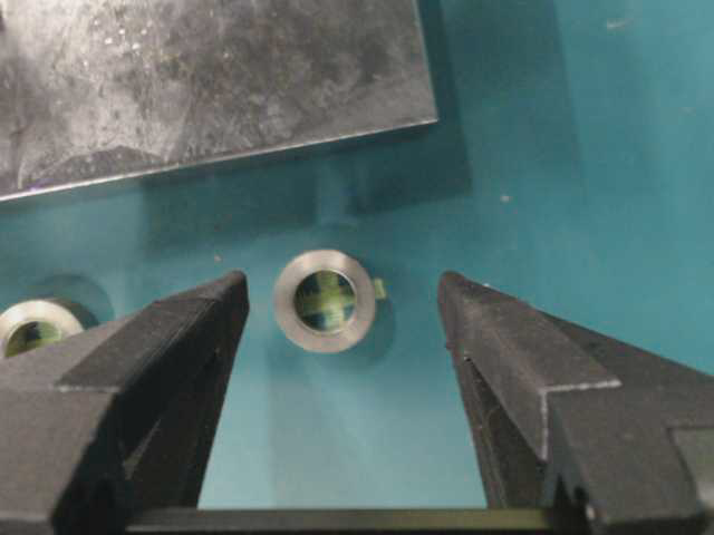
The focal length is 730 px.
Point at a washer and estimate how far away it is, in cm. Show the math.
Location: (321, 299)
Edges: (273, 301), (375, 301)
Apparent span = 375 - 273 = 102 px
Actual span ≈ 2.5 cm
Depth = focal length · actual span / apparent span = 730 · 2.5 / 102 = 17.9 cm
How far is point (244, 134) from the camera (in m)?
0.158
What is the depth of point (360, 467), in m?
0.187
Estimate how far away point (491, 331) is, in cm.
11.3
